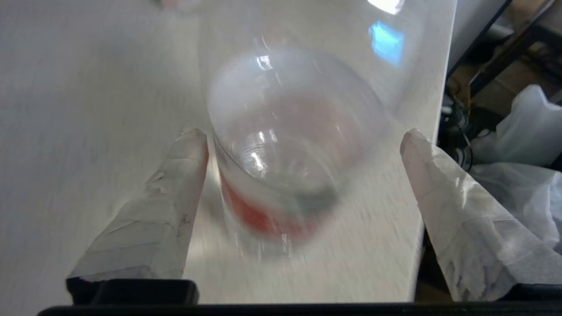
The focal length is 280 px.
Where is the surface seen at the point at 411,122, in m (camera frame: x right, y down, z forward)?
(0.116, -0.033, 0.252)

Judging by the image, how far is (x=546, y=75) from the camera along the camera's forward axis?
140.8 centimetres

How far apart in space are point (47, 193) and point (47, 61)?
0.112 m

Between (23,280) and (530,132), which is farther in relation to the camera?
(530,132)

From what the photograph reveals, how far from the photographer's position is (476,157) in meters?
0.904

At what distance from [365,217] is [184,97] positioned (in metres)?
0.156

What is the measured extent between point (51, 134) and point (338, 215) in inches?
7.60

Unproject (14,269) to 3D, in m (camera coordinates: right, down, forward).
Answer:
(-0.133, 0.055, 0.140)

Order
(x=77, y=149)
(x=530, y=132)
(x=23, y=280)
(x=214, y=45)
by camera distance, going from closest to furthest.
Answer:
(x=23, y=280)
(x=77, y=149)
(x=214, y=45)
(x=530, y=132)

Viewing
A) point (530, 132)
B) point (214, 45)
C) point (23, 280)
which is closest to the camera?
point (23, 280)

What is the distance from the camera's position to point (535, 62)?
144.9cm

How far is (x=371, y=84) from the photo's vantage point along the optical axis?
0.266m

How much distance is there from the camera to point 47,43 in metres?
0.218

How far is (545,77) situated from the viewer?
1.400 meters

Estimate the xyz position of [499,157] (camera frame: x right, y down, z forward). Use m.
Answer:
(0.674, -0.007, 0.864)

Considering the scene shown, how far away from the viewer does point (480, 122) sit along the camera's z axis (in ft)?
3.213

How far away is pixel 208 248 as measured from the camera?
15.9 centimetres

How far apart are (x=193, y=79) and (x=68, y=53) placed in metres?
0.097

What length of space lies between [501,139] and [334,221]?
94.9cm

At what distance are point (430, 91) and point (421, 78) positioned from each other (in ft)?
0.056

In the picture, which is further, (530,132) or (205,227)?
(530,132)

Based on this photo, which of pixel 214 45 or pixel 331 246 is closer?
pixel 331 246

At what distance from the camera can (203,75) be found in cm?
22.7
